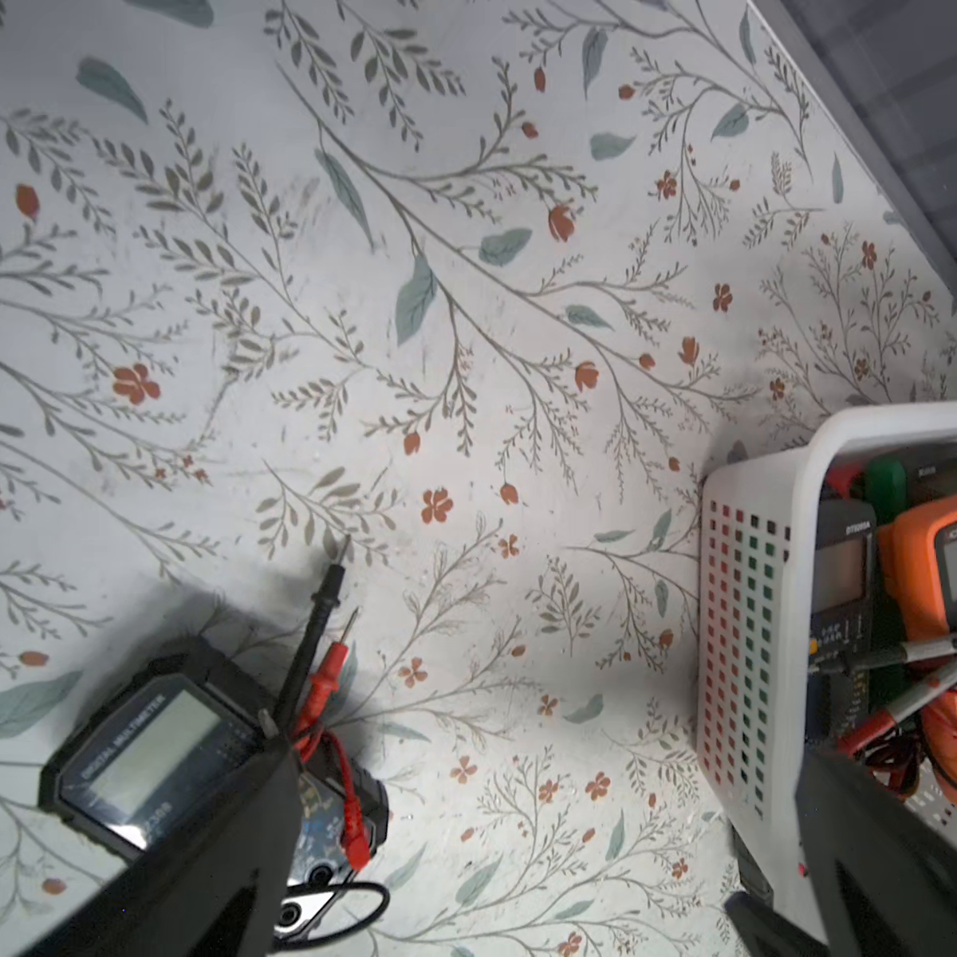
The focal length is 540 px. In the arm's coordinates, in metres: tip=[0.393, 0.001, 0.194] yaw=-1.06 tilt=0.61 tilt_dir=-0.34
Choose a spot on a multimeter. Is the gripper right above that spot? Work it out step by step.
Multimeter: pixel (165, 762)
Where the gripper would land: (366, 563)
Offset right in the picture ~ -0.078 m
Offset up in the picture ~ -0.057 m
Picture right, in the arm's axes = (cos(yaw), sin(yaw)) = (cos(-1.06), sin(-1.06)) = (0.489, -0.872)
Picture up, in the arm's axes = (-sin(yaw), cos(yaw)) = (0.872, 0.489)
Move = offset right * picture right + offset up * picture up = -0.078 * (0.489, -0.872) + (-0.057) * (0.872, 0.489) = (-0.088, 0.040) m
Target = tip + move = (0.393, 0.001) + (-0.088, 0.040) = (0.305, 0.041) m
Length of the move = sqrt((-0.088)**2 + 0.040**2) = 0.097 m
Lined up (within 0.02 m)? 0.097 >= 0.02, so no
